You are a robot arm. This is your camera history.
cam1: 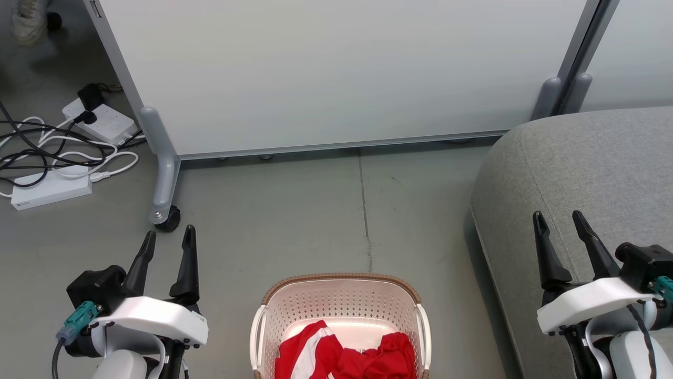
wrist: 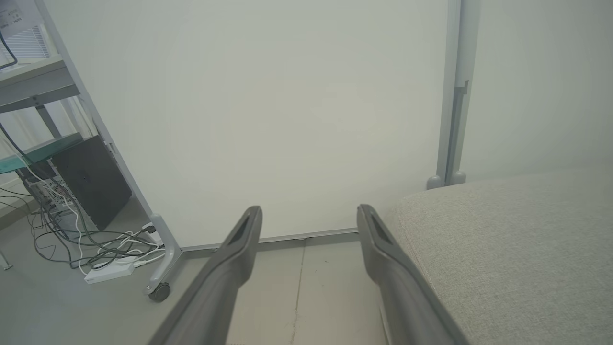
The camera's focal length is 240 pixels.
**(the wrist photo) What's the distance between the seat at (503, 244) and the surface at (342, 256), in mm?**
~570 mm

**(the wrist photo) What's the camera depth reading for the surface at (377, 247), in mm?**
~82 mm

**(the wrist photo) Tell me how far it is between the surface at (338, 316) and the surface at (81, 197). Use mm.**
~1437 mm

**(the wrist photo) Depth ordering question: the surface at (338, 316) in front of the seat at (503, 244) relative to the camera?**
no

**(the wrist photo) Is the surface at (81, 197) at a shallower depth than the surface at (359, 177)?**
no

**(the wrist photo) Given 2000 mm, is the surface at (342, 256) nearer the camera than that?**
yes

